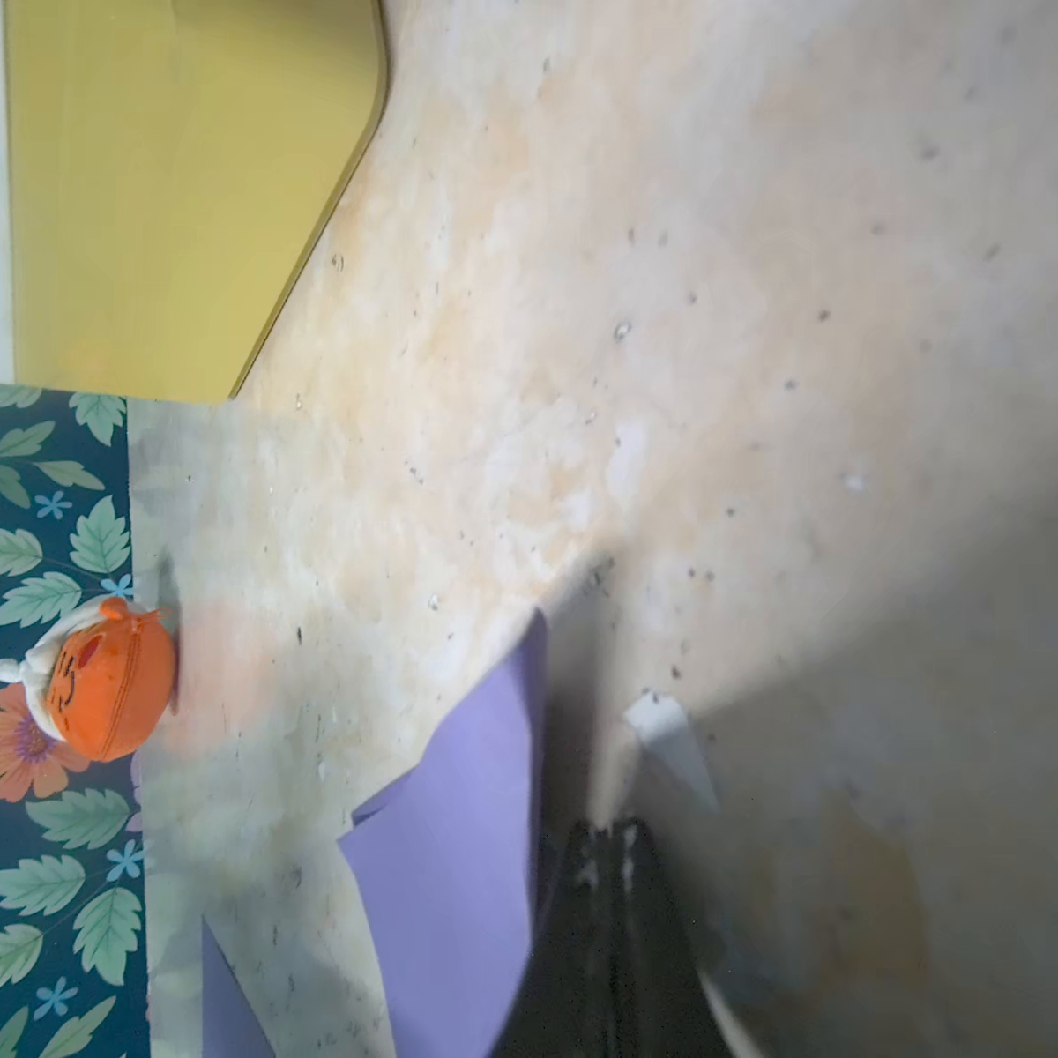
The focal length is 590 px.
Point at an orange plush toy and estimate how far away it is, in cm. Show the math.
Pixel: (99, 670)
Edges: (37, 724), (170, 637)
Apparent size = √((170 - 37)² + (724 - 637)²) = 159 px
Physical size ≈ 9.9 cm
Depth = focal length · physical size / apparent size = 590 · 9.9 / 159 = 36.7 cm
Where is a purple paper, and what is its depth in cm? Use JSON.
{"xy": [439, 846], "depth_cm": 13.5}
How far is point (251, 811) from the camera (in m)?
0.270
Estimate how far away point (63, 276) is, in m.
0.191
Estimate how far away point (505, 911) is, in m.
0.117
